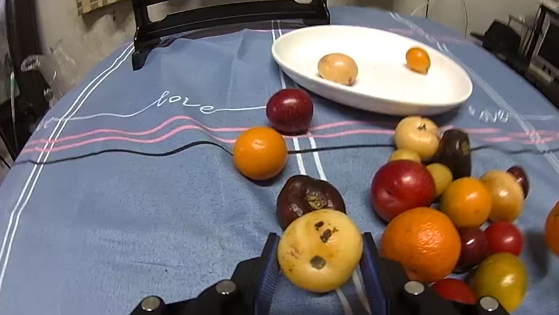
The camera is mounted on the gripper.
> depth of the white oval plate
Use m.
Close to 0.283 meters.
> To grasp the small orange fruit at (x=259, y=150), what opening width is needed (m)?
About 0.037 meters across.
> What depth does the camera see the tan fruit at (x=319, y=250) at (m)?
Maybe 0.101 meters.
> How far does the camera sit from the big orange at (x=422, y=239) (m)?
It's roughly 0.114 meters from the lens.
